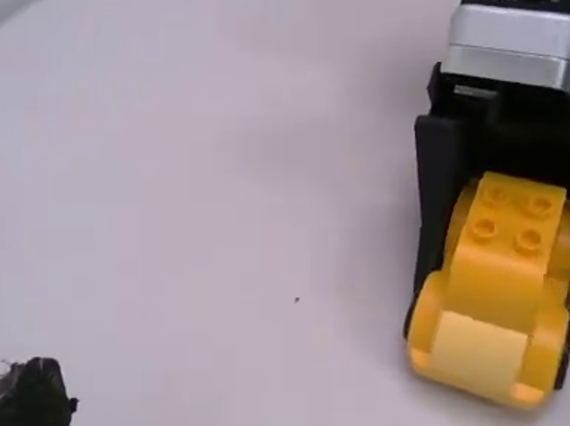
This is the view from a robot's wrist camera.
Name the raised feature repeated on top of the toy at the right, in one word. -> Studs
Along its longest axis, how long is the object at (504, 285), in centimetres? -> 8.4 cm
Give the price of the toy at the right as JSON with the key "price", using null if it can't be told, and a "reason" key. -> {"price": null, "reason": "The photo doesn't show what the toy cost."}
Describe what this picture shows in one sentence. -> A yellow toy vehicle with studs on top is next to a black and silver gripper on the right of a plain pale surface, with part of a dark object at the bottom left.
